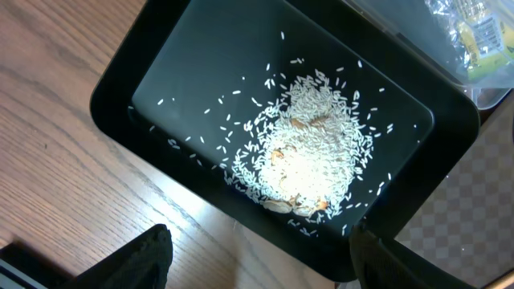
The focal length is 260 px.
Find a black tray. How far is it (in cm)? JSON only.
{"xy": [220, 47], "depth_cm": 23.4}
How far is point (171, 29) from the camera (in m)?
0.230
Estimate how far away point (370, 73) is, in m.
0.236
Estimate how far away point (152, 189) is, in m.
0.257
